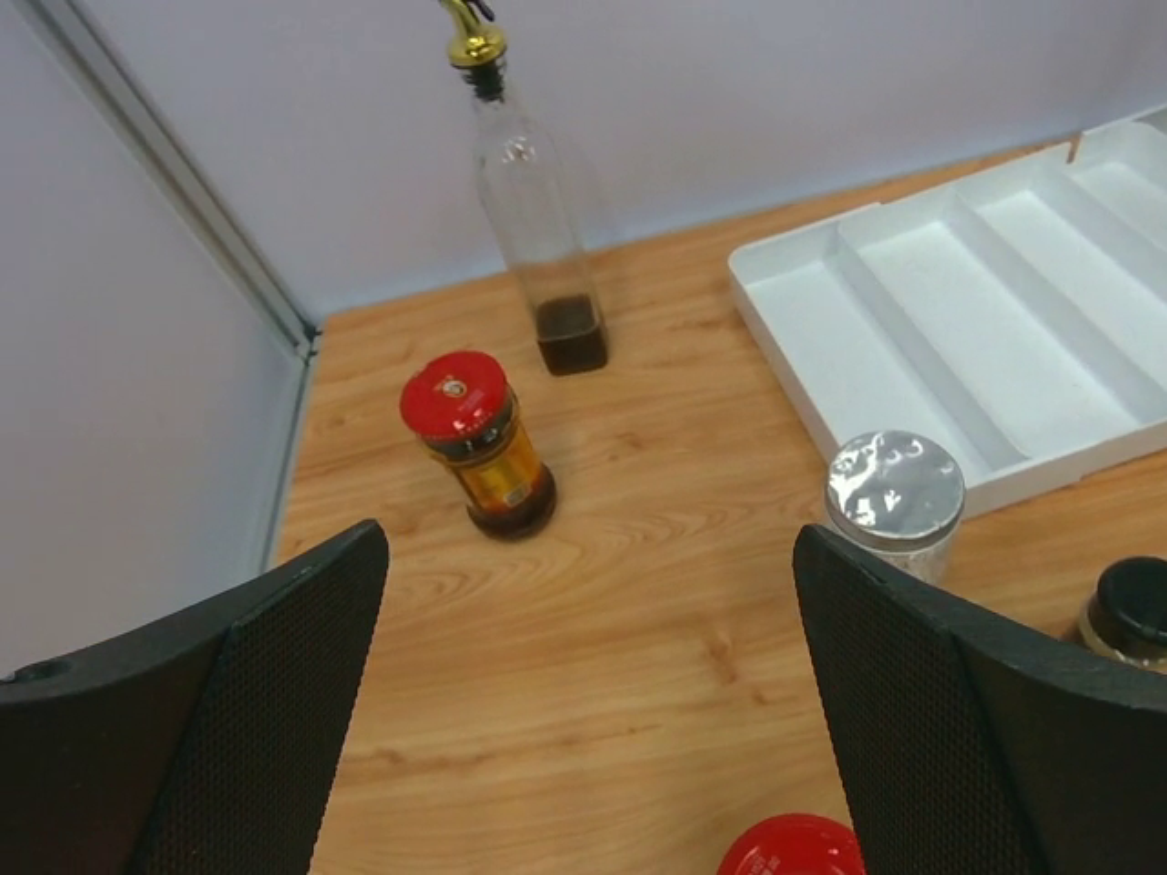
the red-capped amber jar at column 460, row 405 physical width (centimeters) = 5.3
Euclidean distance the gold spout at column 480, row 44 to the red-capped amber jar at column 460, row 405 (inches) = 8.1
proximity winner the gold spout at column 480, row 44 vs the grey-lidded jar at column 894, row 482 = grey-lidded jar
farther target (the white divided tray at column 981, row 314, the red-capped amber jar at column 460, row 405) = white divided tray
